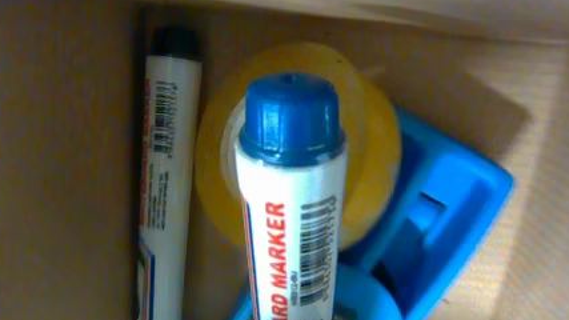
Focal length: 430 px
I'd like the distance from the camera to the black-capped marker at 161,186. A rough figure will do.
14 cm.

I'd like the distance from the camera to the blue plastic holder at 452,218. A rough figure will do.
13 cm.

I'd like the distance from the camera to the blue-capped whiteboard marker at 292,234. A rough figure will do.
6 cm.

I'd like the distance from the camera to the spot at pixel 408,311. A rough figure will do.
13 cm.

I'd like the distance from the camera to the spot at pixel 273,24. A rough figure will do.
13 cm.

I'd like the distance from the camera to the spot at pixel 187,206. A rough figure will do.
14 cm.

